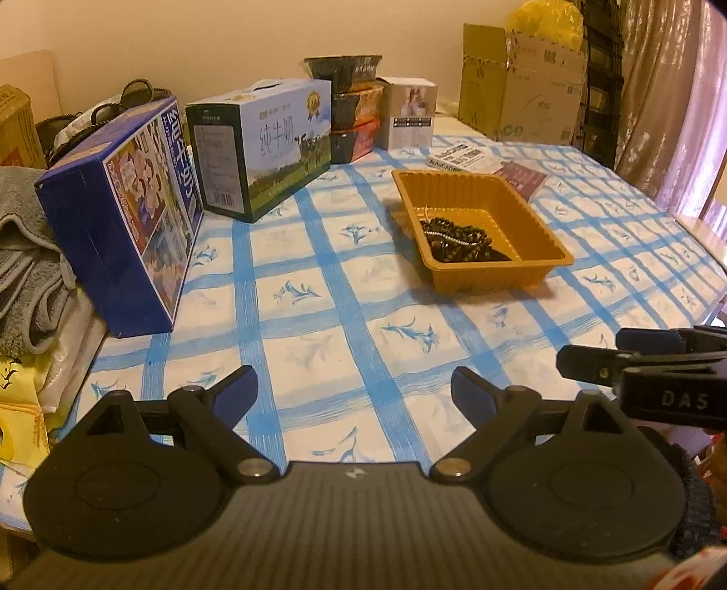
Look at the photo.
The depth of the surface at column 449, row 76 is 123.7 cm.
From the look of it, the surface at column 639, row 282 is 43.7 cm from the camera.
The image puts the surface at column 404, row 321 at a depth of 37.2 cm.
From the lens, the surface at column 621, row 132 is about 137.9 cm away.
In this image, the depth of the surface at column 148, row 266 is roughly 30.8 cm.
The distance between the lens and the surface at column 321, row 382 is 31.1 cm.
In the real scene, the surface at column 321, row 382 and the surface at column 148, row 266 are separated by 21.6 cm, point to point.
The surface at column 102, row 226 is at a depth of 25.0 cm.
